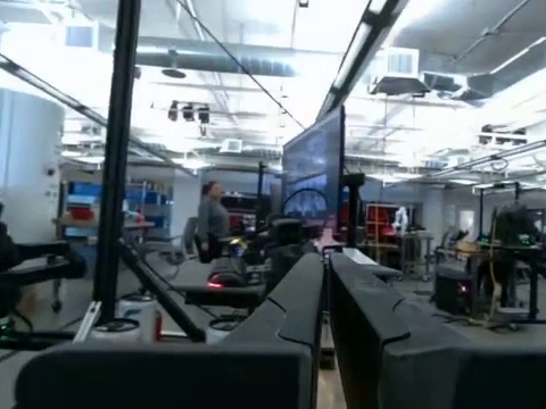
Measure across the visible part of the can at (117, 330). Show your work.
Actual size ≈ 5.5 cm
Edges: (91, 330), (139, 330)
Size in the image = 139 − 91 = 48 px
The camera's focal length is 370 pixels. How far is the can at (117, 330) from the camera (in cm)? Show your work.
Distance from the camera = focal length × actual size ÷ size in the image = 370 × 5.5 ÷ 48 = 42.4 cm
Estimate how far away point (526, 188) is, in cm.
520.8
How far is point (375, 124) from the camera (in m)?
5.04
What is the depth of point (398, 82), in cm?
388.1
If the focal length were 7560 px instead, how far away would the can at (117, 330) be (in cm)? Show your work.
Distance from the camera = focal length × actual size ÷ size in the image = 7560 × 5.5 ÷ 48 = 866.2 cm
